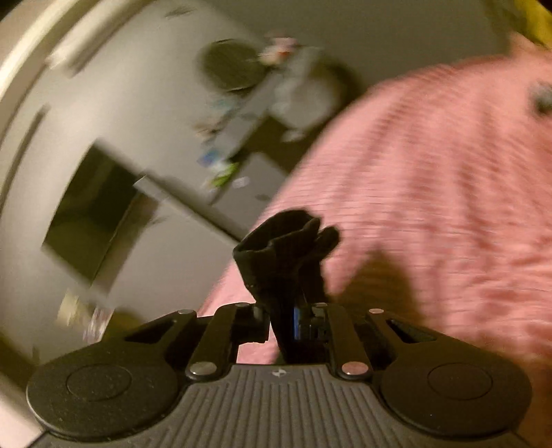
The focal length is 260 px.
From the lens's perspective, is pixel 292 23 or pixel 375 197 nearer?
pixel 375 197

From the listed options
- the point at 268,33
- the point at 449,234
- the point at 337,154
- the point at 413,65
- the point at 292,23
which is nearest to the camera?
the point at 449,234

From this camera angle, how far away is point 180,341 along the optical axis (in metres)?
0.07

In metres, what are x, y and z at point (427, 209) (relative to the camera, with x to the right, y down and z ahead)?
(0.153, -0.024, 0.234)

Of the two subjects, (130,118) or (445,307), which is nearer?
(445,307)

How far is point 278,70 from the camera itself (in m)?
1.35

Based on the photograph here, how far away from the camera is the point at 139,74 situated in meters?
1.40

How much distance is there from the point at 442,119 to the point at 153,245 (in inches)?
75.06

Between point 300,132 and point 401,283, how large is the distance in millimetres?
1335

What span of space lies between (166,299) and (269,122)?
1512 mm

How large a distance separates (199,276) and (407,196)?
1.84 meters

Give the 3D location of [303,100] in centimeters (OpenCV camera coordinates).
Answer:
(12.6, -67.8, 120.2)

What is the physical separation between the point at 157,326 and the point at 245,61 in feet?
6.49

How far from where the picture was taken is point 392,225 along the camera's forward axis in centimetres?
26.3

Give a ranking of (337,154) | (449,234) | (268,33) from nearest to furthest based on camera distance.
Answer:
1. (449,234)
2. (337,154)
3. (268,33)

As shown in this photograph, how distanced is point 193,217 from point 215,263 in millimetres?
522

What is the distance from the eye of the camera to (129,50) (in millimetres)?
1321

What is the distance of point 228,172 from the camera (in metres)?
1.55

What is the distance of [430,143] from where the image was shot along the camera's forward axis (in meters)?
0.27

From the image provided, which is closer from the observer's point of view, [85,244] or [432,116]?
[432,116]

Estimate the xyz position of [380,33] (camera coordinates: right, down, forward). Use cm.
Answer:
(49.6, -97.1, 90.7)

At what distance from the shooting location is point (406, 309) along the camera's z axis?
0.19m

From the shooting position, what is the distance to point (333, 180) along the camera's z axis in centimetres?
43.4
